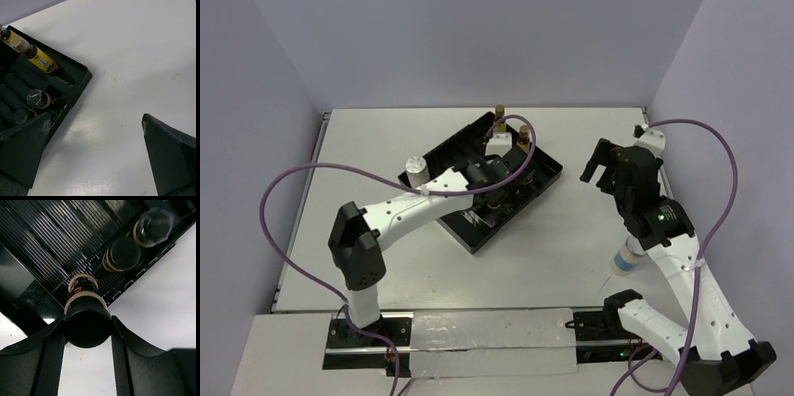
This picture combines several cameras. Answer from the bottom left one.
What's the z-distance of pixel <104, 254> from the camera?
29.2 cm
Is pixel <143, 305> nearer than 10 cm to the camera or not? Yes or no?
no
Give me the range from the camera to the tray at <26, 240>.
28.6 cm
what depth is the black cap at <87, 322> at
12.4 cm
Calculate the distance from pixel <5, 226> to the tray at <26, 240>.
4.3 cm
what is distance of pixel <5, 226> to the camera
28.0 cm
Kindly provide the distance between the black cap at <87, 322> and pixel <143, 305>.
22.2 cm
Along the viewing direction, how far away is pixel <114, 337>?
11.1 cm
